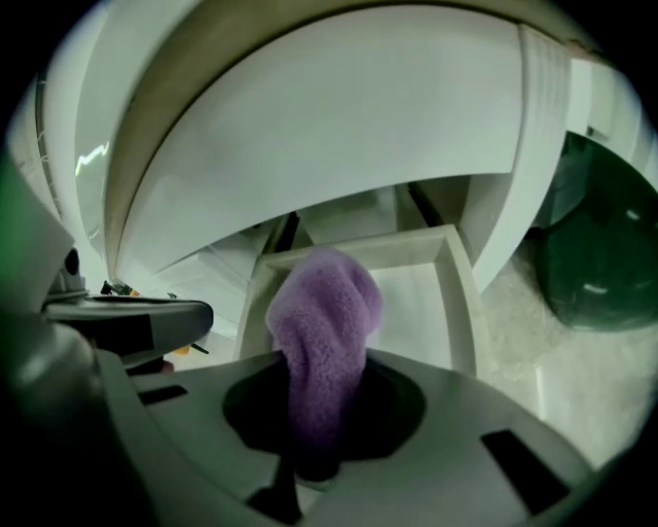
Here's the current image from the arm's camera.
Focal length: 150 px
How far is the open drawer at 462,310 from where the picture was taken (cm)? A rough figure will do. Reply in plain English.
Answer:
11 cm from the camera.
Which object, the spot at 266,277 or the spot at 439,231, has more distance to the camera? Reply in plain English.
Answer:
The spot at 266,277 is the more distant one.
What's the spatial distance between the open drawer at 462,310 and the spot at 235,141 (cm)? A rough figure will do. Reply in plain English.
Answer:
I get 20 cm.
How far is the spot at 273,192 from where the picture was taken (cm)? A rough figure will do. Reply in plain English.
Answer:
9 cm or so.
